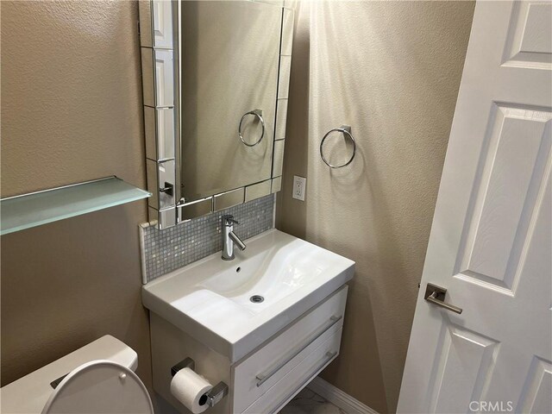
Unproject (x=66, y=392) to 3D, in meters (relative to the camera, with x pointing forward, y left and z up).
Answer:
(1.13, 0.54, -0.48)

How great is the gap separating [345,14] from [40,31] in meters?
1.05

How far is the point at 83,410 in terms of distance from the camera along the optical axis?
118 centimetres

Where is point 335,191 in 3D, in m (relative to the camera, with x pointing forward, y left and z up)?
(1.87, -0.25, 0.07)

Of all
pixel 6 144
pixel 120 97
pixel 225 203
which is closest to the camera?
pixel 6 144

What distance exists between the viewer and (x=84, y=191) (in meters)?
1.27

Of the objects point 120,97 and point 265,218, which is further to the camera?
point 265,218

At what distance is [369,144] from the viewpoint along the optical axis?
1.71 meters

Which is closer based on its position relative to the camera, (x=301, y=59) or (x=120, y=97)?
(x=120, y=97)

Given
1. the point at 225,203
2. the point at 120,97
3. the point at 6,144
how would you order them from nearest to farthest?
1. the point at 6,144
2. the point at 120,97
3. the point at 225,203

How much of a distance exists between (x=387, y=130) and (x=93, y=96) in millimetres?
1034

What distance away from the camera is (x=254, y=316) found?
146cm

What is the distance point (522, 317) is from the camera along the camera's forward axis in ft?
4.54

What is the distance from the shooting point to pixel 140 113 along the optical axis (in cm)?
140

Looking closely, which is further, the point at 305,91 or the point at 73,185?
the point at 305,91

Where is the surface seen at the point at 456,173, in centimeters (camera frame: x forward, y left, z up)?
(139, -58, 11)

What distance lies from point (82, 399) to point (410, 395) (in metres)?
1.22

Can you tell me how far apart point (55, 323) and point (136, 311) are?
0.30 m

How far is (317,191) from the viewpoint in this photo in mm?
1931

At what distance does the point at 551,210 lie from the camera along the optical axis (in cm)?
126

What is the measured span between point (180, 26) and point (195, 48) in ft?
0.34

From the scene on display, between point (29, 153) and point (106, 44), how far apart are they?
0.38 m

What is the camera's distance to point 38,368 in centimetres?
133
